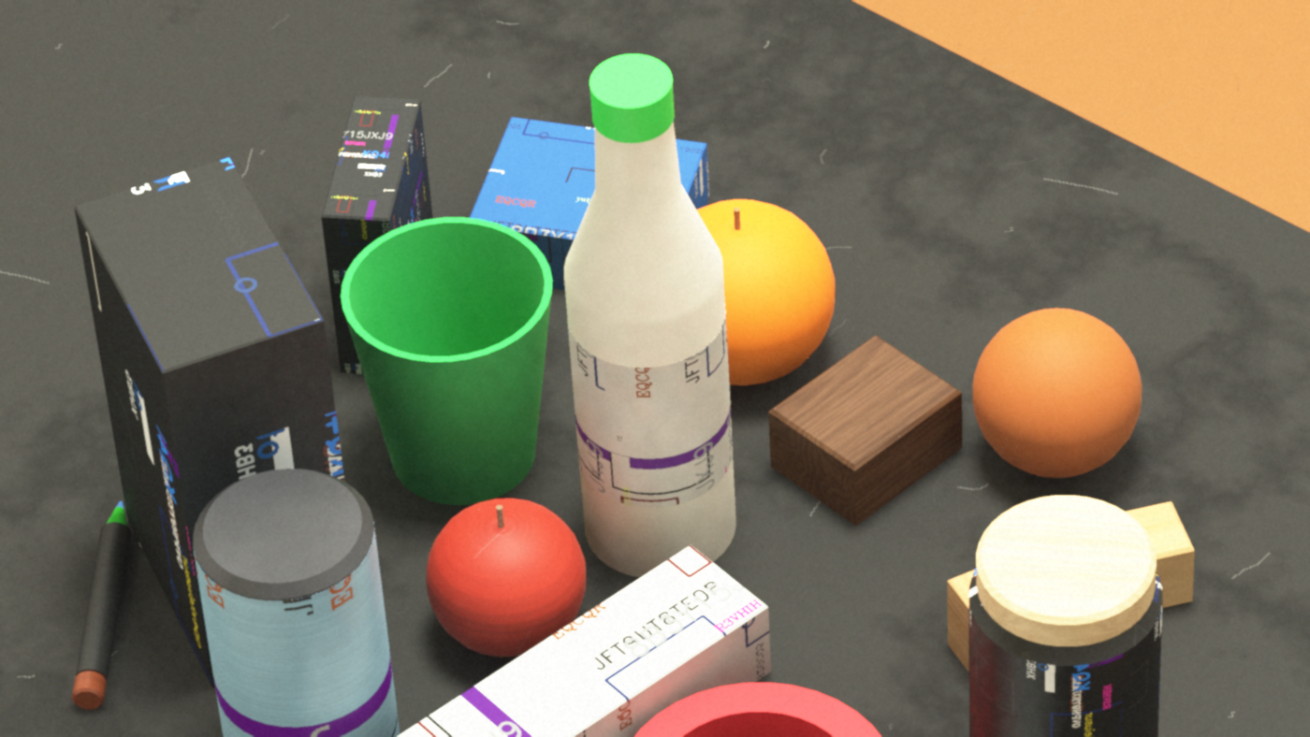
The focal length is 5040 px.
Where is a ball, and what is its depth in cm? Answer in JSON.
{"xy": [1056, 393], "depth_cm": 195.2}
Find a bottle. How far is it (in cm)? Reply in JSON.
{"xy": [647, 339], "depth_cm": 187.9}
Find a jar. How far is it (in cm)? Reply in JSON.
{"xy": [1065, 624], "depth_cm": 173.4}
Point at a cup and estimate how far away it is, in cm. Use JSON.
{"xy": [453, 353], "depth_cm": 202.5}
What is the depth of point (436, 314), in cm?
201.3
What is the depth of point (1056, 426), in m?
1.954
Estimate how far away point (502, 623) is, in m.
1.908
